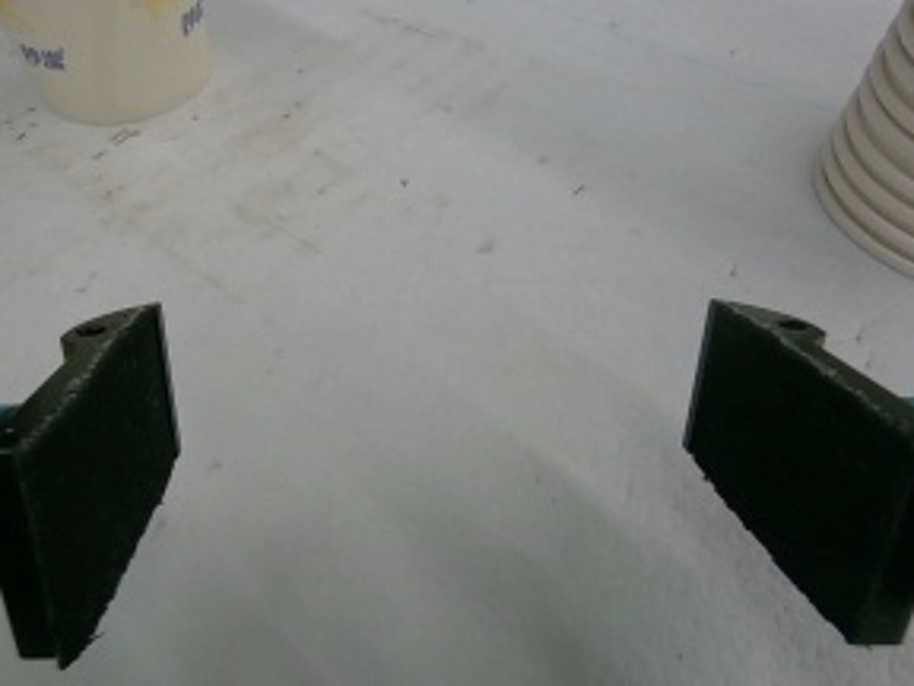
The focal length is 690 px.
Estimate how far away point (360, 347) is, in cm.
14.4
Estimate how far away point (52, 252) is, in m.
0.167
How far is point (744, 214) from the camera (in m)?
0.164
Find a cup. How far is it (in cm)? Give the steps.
Position in the image: (112, 52)
Endpoints: (23, 61), (207, 61)
Size in pixels = 207 − 23 = 184 px
True size ≈ 5.0 cm
Distance = focal length × true size ÷ size in pixels = 690 × 5.0 ÷ 184 = 18.8 cm
